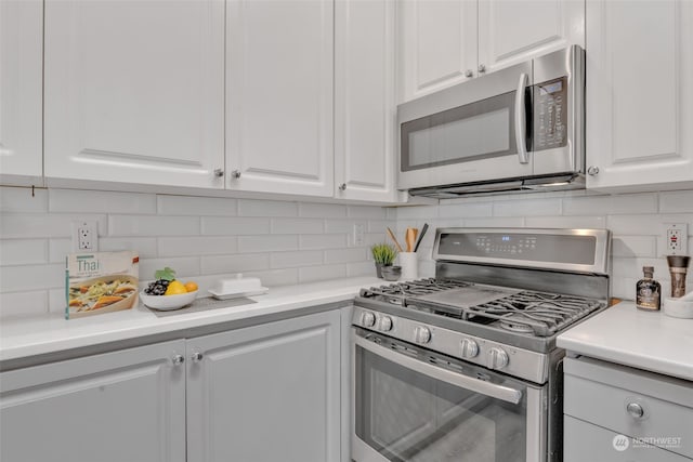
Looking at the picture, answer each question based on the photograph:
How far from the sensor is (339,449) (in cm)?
157

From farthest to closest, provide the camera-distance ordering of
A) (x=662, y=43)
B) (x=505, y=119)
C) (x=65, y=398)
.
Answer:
1. (x=505, y=119)
2. (x=662, y=43)
3. (x=65, y=398)

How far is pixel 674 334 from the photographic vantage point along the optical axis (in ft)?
3.42

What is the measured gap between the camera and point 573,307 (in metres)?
1.32

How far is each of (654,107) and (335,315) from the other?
137cm

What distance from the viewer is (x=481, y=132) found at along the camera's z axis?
1563mm

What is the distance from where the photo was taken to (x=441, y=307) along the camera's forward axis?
1.33 m

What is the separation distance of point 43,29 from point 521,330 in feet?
5.49

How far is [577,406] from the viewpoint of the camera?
100 cm

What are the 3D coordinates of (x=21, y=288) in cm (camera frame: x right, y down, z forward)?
(-114, 20, 125)

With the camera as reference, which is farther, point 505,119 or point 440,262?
point 440,262

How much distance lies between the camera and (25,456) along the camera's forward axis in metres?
0.92

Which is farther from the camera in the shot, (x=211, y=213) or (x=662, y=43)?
(x=211, y=213)

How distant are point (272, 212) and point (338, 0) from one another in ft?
3.59

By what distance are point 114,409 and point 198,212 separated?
2.77ft

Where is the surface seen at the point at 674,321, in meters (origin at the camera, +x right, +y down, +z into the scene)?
(1.08, 0.30, 1.18)

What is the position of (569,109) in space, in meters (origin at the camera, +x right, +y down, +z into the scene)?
(0.81, -0.44, 1.30)

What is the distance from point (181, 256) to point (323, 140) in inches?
32.8

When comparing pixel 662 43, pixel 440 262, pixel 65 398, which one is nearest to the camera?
pixel 65 398

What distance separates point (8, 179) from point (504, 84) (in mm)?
1799

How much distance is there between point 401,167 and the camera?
194 cm

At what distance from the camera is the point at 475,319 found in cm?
123

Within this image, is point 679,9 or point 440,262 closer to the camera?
point 679,9
